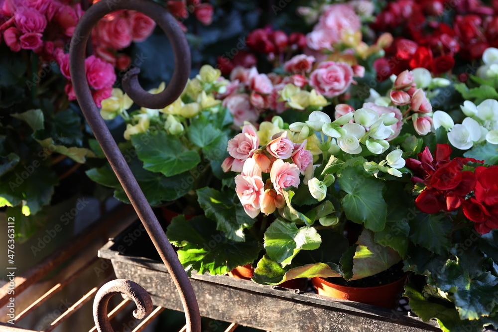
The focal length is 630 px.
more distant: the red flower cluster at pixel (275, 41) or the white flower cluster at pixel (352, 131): The red flower cluster.
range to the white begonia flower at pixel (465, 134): 33.9 inches.
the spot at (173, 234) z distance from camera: 34.6 inches.
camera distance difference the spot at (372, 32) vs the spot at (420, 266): 30.1 inches.
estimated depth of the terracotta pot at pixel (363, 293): 32.3 inches.
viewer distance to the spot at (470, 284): 30.0 inches.
